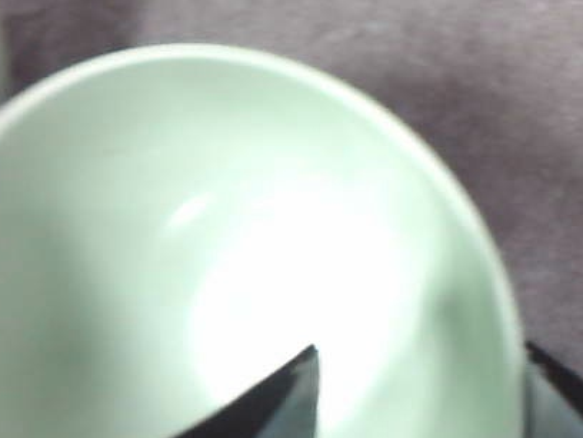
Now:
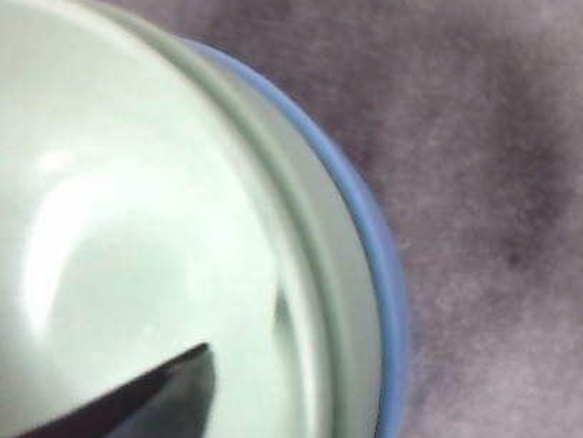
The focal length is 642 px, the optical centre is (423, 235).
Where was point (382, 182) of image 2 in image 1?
hidden
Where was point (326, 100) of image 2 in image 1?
hidden
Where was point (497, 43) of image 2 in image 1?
[576, 181]
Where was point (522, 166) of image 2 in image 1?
[580, 290]
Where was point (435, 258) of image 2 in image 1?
hidden
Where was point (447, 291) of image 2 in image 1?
hidden
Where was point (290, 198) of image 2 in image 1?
moved
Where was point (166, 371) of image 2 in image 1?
on the gripper
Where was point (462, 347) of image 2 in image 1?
out of view
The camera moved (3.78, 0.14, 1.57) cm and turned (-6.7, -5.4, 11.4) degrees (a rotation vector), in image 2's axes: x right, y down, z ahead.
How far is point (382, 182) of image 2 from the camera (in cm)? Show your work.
Match in image 1: hidden, so can't triangulate
Depth ≈ 18.1 cm
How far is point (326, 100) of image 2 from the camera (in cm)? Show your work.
Match in image 1: hidden, so can't triangulate
Depth ≈ 18.5 cm
